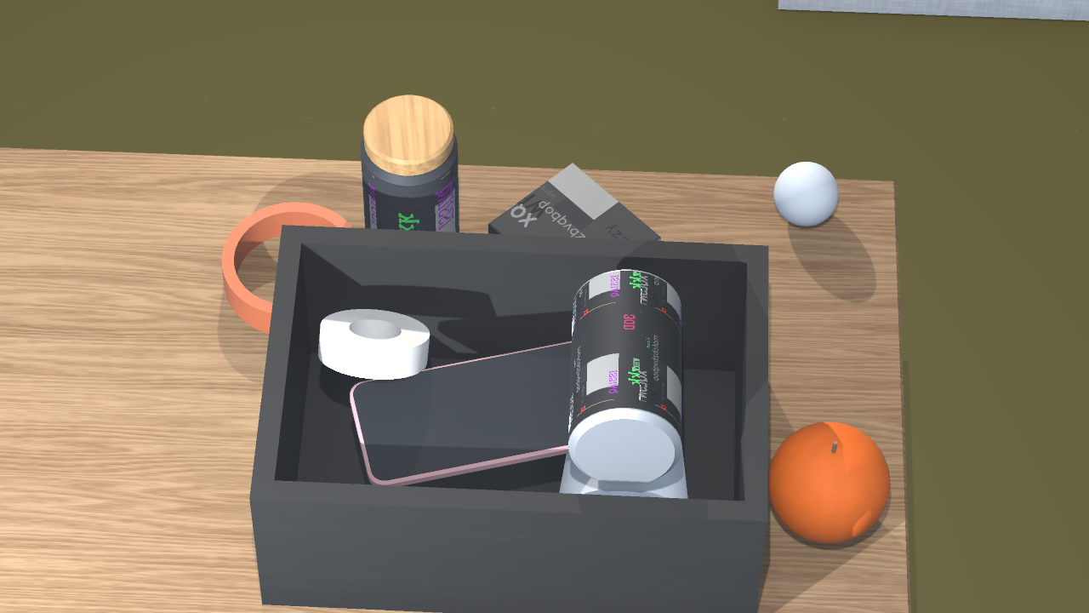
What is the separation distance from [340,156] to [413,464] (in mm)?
1475

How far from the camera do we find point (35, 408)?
78.49 inches

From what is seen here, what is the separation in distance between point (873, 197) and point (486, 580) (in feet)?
1.364

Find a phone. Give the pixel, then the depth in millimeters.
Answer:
(464, 416), 1884 millimeters

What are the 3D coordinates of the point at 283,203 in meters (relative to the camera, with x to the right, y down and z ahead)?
(-0.172, -0.068, 2.062)

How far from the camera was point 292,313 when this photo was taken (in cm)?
189.1

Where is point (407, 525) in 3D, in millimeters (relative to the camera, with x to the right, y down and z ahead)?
(-80, 128, 1830)

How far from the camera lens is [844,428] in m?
1.914

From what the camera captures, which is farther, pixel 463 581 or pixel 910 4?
pixel 910 4

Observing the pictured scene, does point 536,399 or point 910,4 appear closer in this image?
point 536,399

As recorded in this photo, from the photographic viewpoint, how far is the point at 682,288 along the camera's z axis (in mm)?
1943

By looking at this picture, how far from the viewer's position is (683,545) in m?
1.833

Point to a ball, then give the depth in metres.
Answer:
[806,193], 2.054 metres

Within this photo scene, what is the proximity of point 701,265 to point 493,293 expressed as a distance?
5.27 inches

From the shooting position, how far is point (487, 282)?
1.947 meters

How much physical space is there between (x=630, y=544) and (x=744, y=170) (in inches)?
59.36

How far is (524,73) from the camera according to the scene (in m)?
3.383

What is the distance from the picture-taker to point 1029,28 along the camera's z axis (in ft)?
11.250

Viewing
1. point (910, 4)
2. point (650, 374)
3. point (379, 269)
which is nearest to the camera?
point (650, 374)
